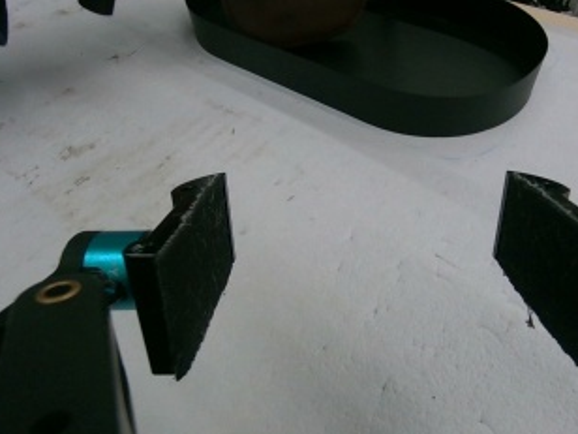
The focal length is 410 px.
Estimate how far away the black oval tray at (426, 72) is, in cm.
29.4
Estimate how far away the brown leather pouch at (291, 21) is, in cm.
31.6
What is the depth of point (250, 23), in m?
0.305
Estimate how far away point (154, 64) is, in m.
0.322
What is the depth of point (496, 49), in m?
0.313
